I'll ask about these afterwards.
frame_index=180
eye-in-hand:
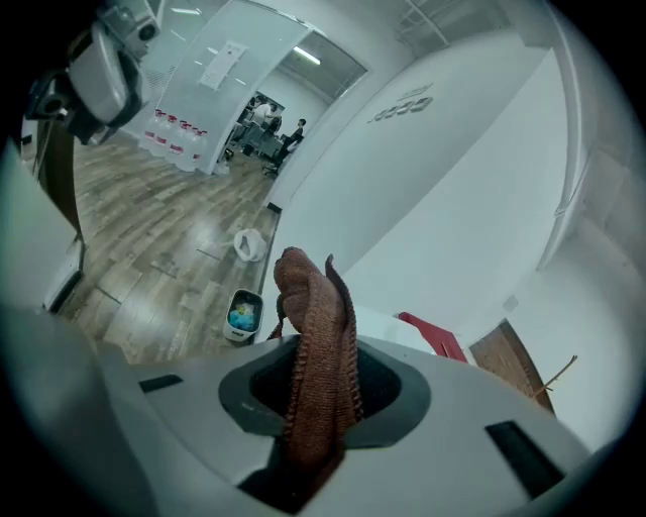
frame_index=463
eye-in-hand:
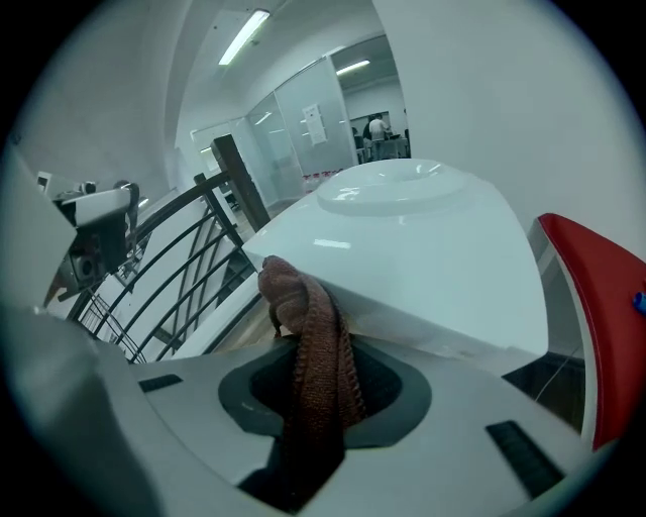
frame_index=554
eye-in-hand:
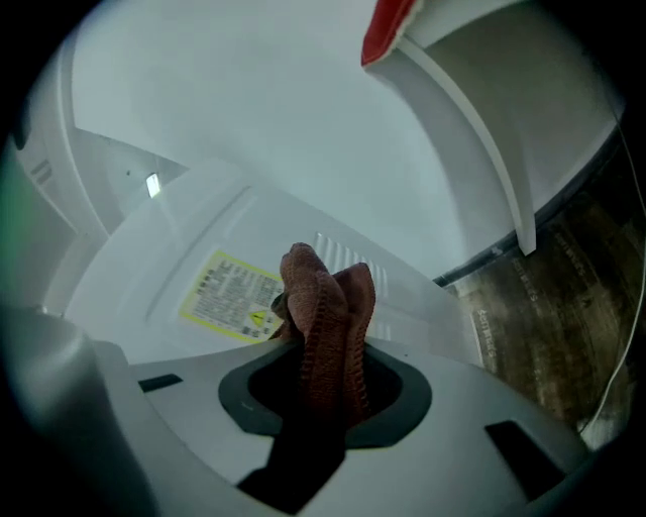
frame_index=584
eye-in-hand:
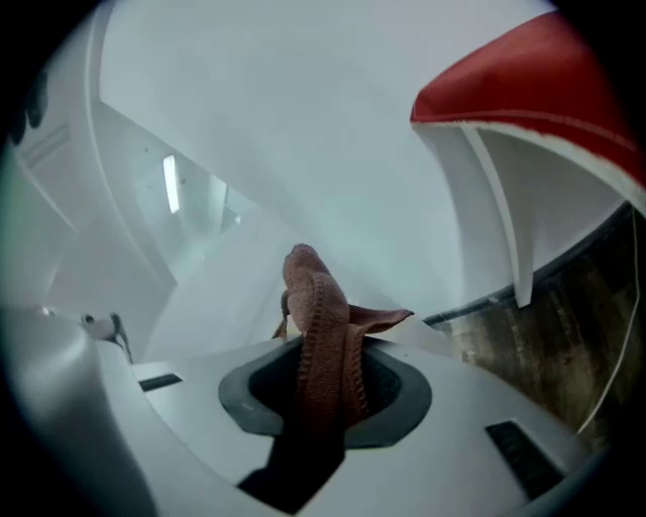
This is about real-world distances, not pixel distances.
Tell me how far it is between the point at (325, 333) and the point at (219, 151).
45.1 centimeters
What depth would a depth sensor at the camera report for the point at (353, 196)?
30.7 centimeters
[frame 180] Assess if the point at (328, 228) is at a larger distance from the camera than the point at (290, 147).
Nope
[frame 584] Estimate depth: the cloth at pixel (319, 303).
8.8 centimeters
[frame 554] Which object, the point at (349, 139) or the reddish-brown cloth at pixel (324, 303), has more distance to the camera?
The point at (349, 139)
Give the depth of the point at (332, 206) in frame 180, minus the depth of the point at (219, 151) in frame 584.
36.6 centimeters
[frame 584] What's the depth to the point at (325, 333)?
8.1 centimeters
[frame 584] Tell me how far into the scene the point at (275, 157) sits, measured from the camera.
27.7 centimeters
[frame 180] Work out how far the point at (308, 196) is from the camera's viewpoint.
111.5 centimeters
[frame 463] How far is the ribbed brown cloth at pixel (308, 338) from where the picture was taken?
8.3 centimeters
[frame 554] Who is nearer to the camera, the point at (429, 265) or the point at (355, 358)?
The point at (355, 358)
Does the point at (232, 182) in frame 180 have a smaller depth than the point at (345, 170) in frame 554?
Nope
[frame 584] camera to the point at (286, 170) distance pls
29.5 centimeters
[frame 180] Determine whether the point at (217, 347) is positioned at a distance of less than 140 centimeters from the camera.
Yep
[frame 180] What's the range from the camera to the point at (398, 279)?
43.7 centimeters
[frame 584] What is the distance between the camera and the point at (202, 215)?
285.4 centimeters
